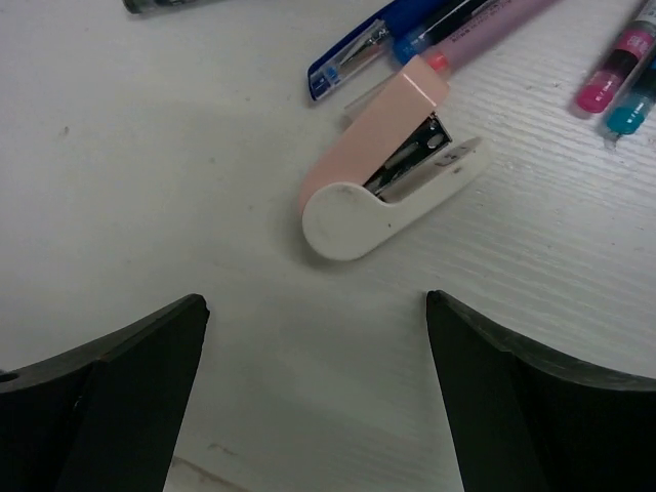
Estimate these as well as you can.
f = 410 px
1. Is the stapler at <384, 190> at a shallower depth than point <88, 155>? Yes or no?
Yes
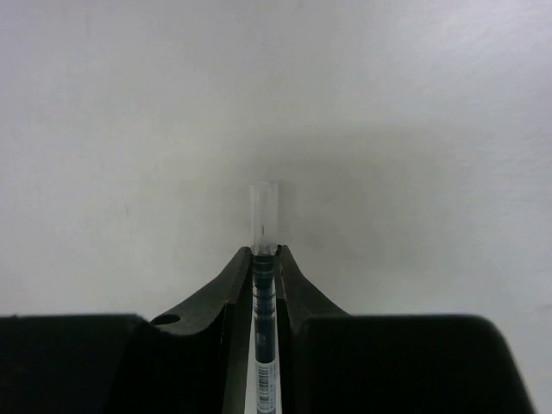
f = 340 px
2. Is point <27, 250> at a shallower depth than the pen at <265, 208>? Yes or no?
No
